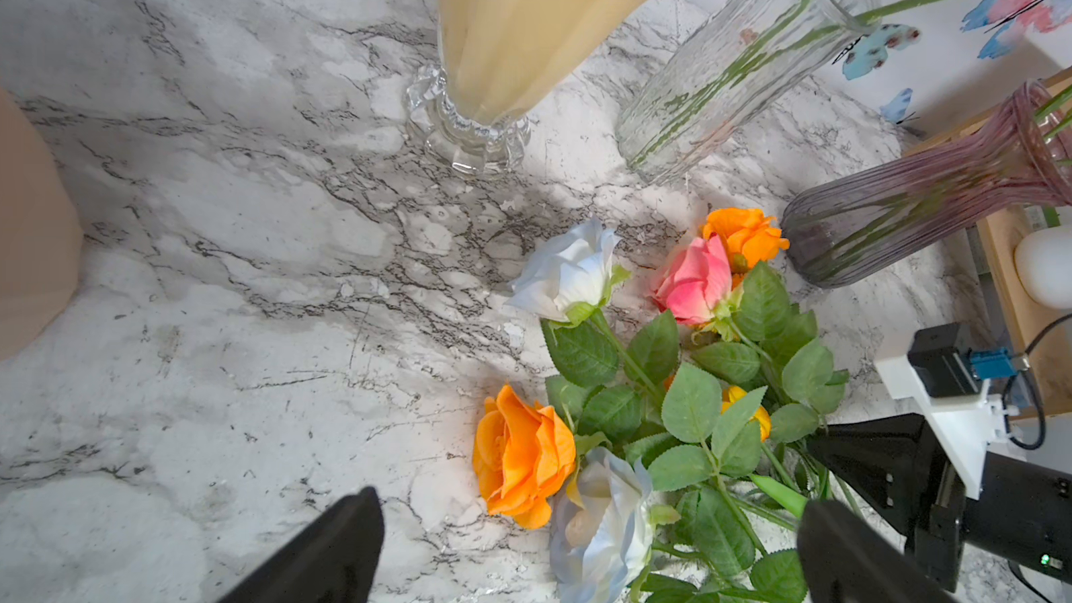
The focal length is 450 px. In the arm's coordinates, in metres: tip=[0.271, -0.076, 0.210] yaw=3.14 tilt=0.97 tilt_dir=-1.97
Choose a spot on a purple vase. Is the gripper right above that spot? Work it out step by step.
Purple vase: pixel (867, 219)
Going straight down, the gripper lands at: (416, 485)
Gap right in the image ≈ 0.340 m
Gap up in the image ≈ 0.198 m
Image right, in the arm's axes = (cos(yaw), sin(yaw)) = (cos(3.14), sin(3.14)) = (-1.000, 0.002)
Image up, in the arm's axes = (-sin(yaw), cos(yaw)) = (-0.002, -1.000)
Move = gap right · image right + gap up · image up = 0.340 · (-1.000, 0.002) + 0.198 · (-0.002, -1.000) = (-0.340, -0.197) m
New position = tip + move = (0.271, -0.076) + (-0.340, -0.197) = (-0.069, -0.273) m
Length of the move = √((-0.340)² + (-0.197)²) = 0.393 m
Lined up (within 0.02 m)? 0.393 ≥ 0.02, so no
